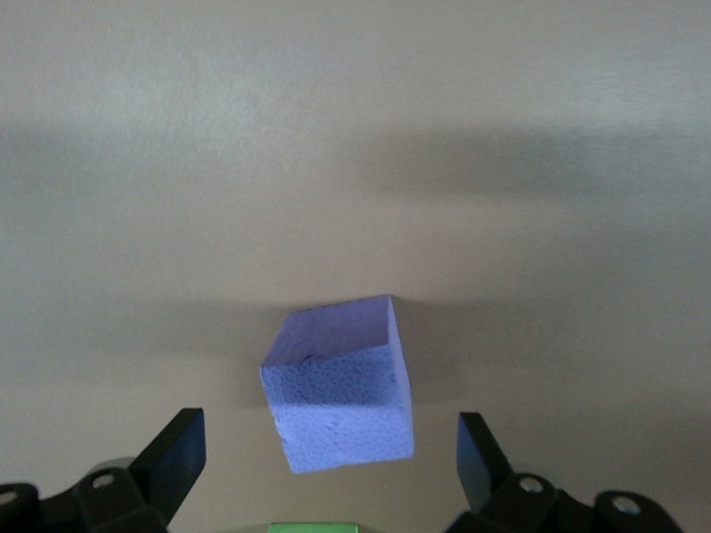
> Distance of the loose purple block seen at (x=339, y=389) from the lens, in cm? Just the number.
18.8
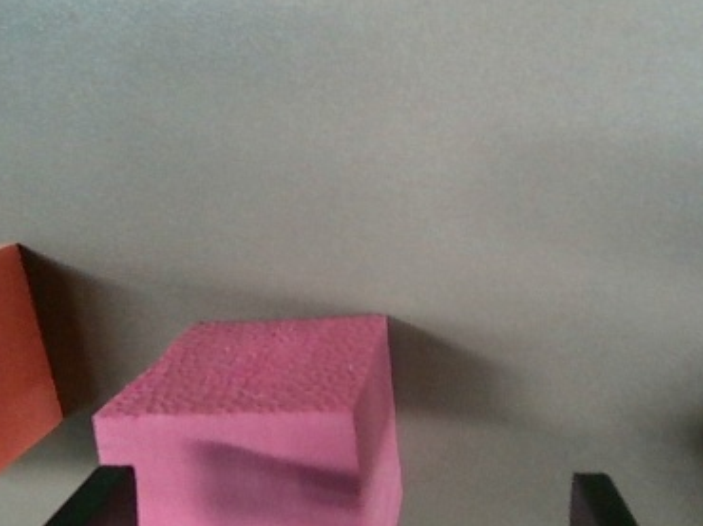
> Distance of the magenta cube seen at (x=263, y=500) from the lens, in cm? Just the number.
16.6
